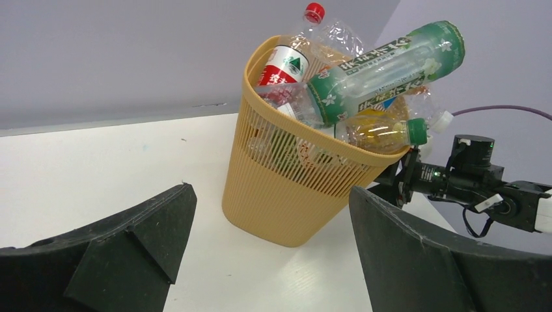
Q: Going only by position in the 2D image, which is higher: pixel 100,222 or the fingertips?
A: The fingertips.
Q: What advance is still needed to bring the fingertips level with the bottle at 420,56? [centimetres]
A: Approximately 22.3cm.
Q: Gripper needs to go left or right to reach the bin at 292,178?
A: Right.
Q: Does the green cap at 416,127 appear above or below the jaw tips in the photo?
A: Above.
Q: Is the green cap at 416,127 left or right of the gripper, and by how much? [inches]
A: 7.1in right.
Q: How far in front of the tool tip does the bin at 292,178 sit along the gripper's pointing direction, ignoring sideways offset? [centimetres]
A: Approximately 14.6cm.
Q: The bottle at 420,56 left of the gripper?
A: No.
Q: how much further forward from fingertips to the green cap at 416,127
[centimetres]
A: Approximately 18.4cm.
